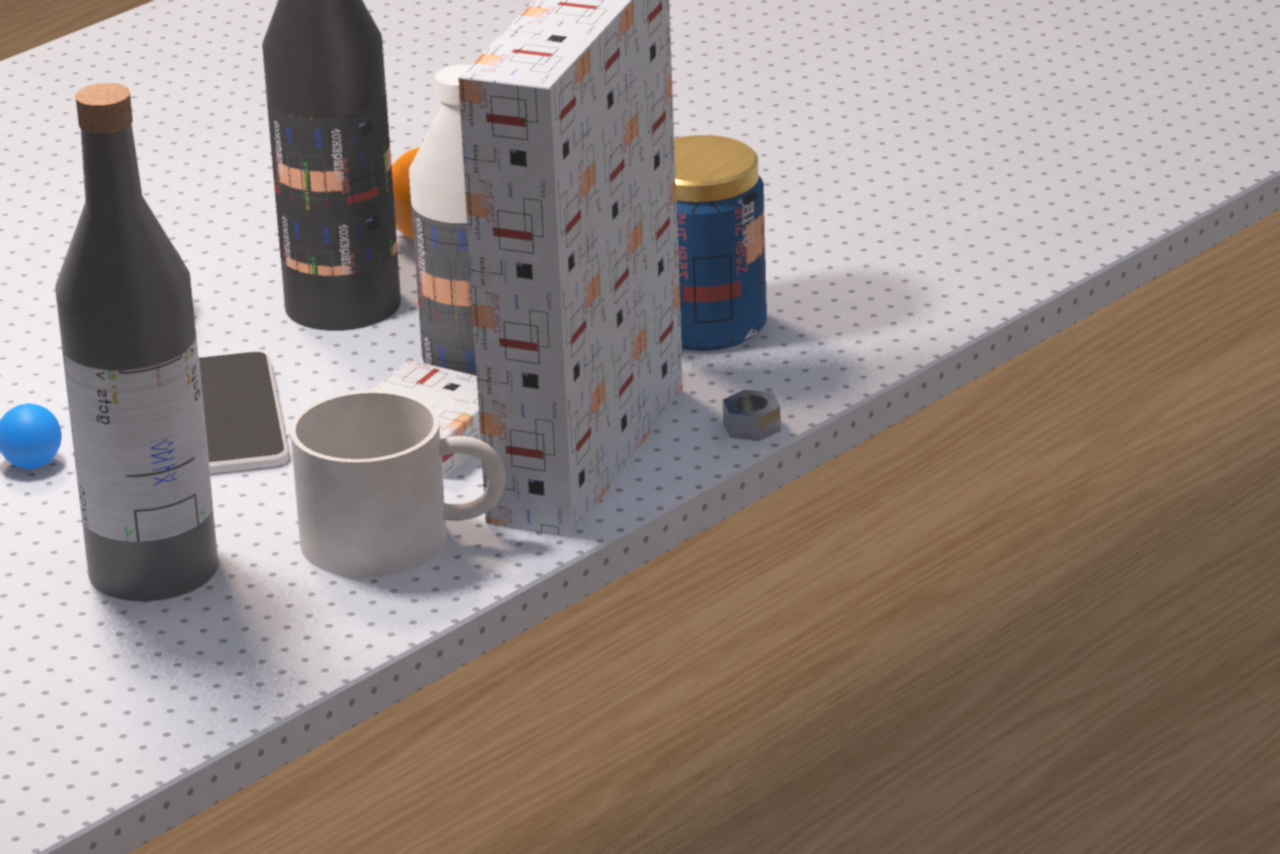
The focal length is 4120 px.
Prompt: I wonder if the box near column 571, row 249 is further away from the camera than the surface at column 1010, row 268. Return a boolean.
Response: False

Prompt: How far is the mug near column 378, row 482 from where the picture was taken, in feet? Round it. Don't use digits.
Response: Eight feet.

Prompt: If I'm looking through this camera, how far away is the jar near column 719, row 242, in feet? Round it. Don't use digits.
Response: Eight feet.

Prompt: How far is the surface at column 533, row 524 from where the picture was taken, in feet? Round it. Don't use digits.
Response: Eight feet.

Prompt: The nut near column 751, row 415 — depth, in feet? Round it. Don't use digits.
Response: Eight feet.

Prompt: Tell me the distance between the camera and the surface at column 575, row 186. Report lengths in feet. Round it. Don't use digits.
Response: Eight feet.

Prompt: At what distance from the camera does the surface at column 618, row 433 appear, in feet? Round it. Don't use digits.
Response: Eight feet.

